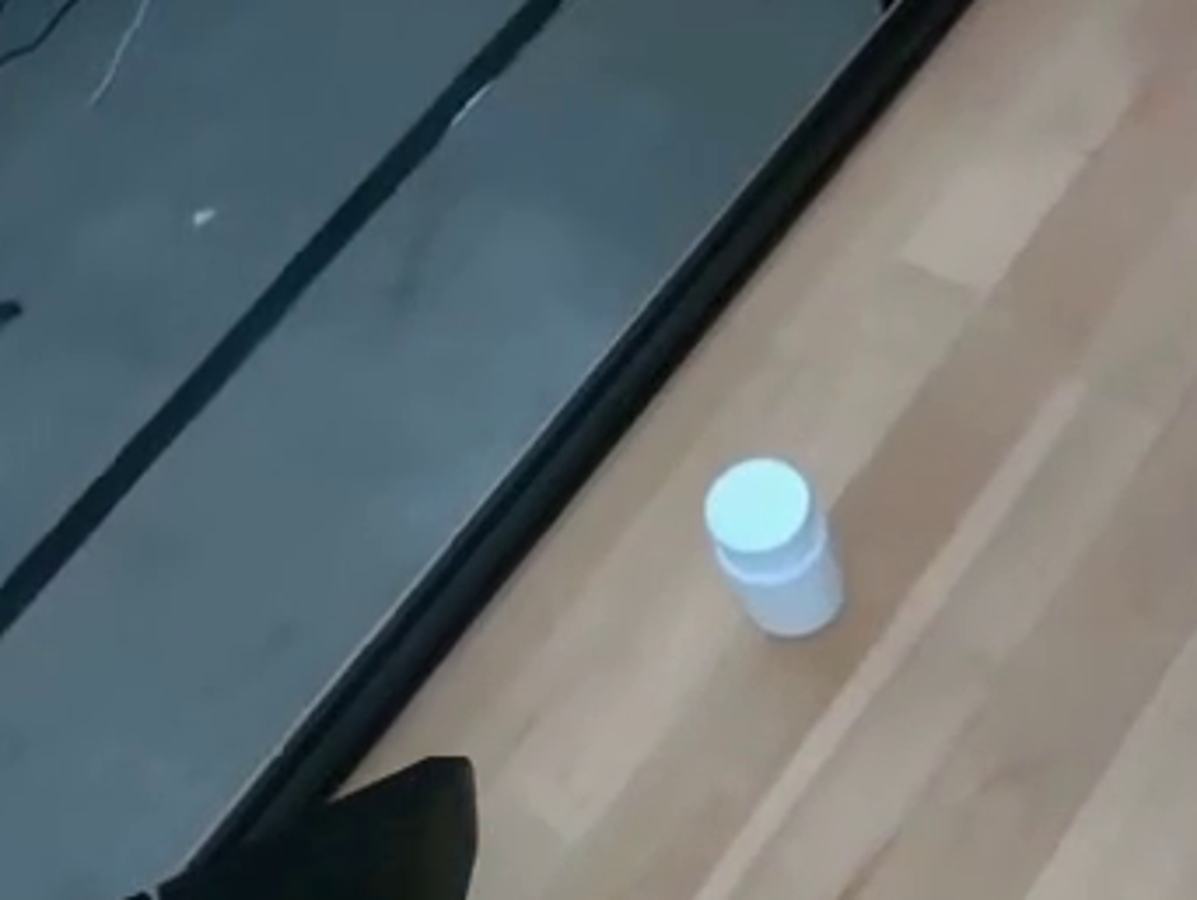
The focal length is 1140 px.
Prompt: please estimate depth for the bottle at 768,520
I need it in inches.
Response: 15.0 in

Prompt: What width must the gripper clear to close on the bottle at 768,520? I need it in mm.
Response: 39 mm

